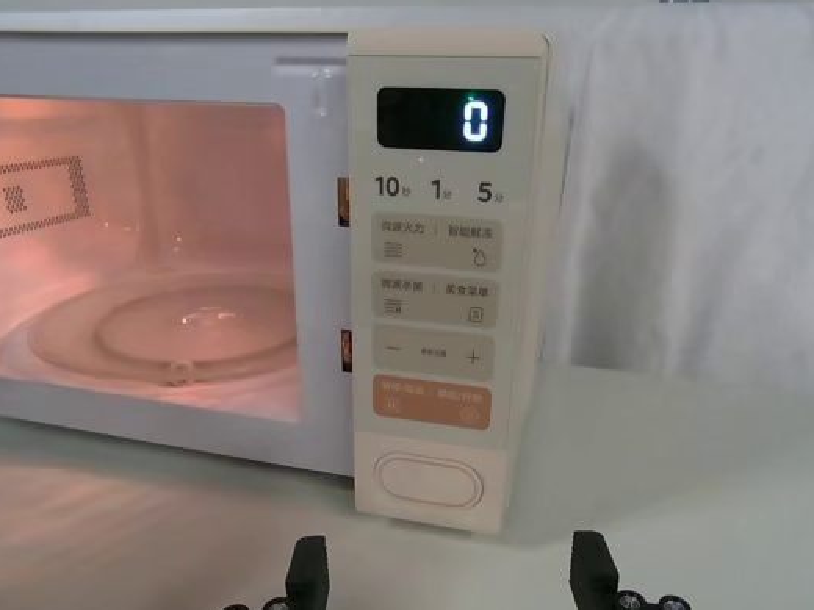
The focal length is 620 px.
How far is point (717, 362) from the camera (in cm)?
60.6
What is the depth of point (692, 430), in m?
0.456
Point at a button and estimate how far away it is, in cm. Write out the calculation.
Position in the image: (428, 482)
Edges: (376, 474), (483, 487)
Apparent span = sqrt((483 - 376)**2 + (487 - 474)**2) = 108 px
Real span ~ 5.6 cm
Distance = focal length * real span / apparent span = 620 * 5.6 / 108 = 32.1 cm
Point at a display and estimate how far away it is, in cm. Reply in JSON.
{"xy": [440, 119], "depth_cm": 24.9}
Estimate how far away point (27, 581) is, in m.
0.304
